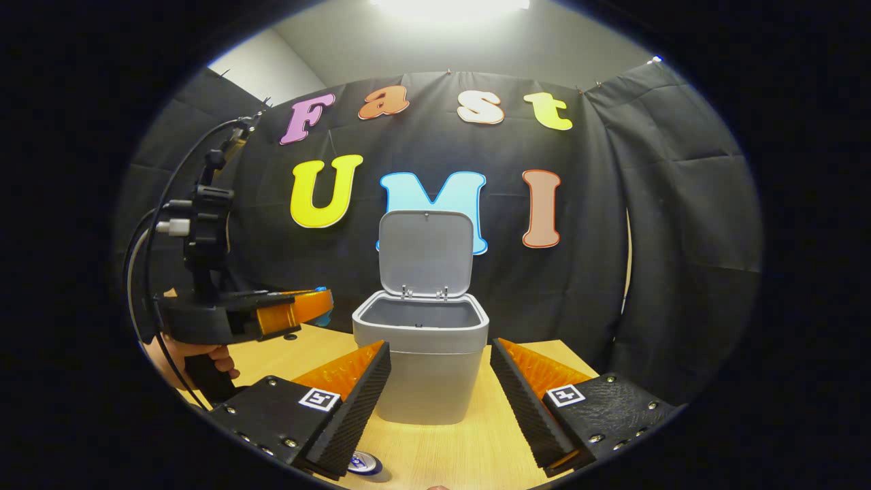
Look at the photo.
with the white lid at column 424, row 237 as reference, is the grey desktop bin at column 422, row 315 up or down in the image
down
Does the white lid at column 424, row 237 measure less than 400 mm in width? (Y/N)
Y
